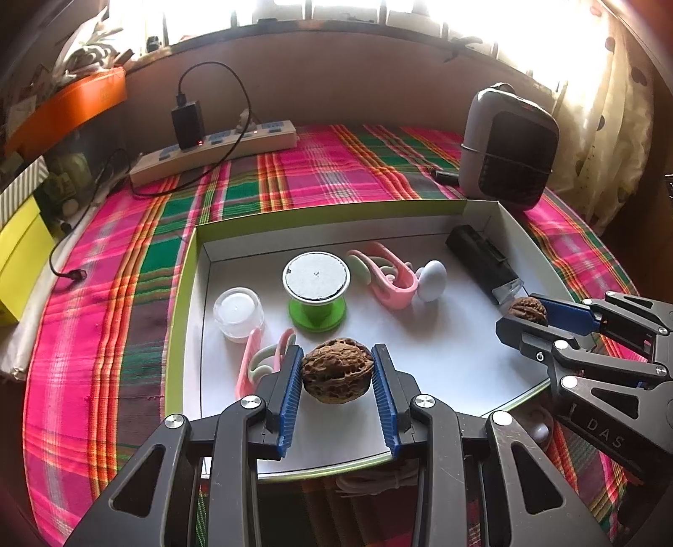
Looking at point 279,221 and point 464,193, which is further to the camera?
point 464,193

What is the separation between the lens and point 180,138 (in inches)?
10.65

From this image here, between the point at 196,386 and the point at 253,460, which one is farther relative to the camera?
the point at 196,386

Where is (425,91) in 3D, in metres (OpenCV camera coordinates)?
(0.182, -0.396, 0.397)

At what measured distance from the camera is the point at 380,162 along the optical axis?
0.985 feet

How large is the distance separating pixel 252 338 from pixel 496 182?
26.7 centimetres

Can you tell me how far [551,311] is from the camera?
4.82 inches

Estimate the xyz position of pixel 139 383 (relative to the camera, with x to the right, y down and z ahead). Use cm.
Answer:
(-11.9, 5.9, 11.6)

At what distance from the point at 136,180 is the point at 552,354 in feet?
1.524

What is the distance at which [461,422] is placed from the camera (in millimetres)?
70

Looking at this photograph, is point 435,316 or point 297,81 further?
point 297,81

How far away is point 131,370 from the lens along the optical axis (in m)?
0.120

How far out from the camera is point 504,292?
0.149 metres

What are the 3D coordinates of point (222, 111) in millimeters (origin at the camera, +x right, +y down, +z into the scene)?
(-210, -322, 367)

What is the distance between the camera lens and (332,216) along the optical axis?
17.0 cm

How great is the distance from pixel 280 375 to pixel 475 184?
0.256 m

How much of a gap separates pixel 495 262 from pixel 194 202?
281 millimetres

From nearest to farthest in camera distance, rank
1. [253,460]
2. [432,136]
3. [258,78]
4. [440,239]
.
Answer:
[253,460], [440,239], [258,78], [432,136]

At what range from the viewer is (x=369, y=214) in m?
0.175

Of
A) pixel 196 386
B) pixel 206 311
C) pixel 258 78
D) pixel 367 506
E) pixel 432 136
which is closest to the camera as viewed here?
pixel 367 506

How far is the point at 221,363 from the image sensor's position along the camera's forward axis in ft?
0.421

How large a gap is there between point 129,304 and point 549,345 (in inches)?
10.63

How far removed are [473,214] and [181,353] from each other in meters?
0.228
